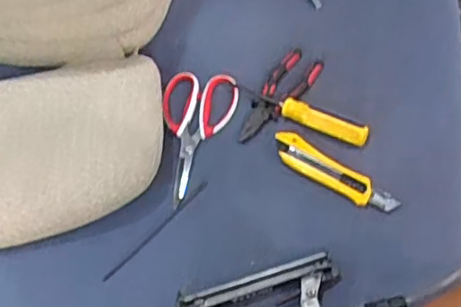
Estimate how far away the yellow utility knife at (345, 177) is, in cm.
74.3
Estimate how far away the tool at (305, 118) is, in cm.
77.7
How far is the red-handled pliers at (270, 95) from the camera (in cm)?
80.7
